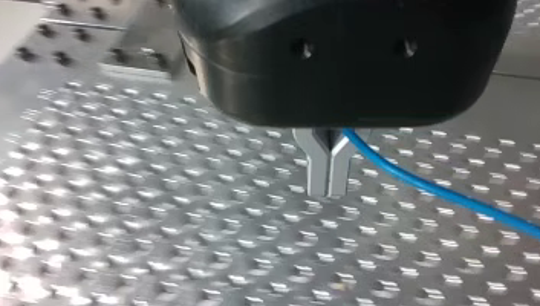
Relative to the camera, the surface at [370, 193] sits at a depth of 253 millimeters.
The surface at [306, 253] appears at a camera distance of 229 millimeters.
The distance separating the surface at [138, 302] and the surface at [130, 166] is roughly 86 millimeters.
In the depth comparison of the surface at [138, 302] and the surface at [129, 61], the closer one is the surface at [138, 302].
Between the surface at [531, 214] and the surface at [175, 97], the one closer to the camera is the surface at [531, 214].
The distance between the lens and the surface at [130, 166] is 273 millimeters.
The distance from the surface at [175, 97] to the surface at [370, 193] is 145 millimeters.
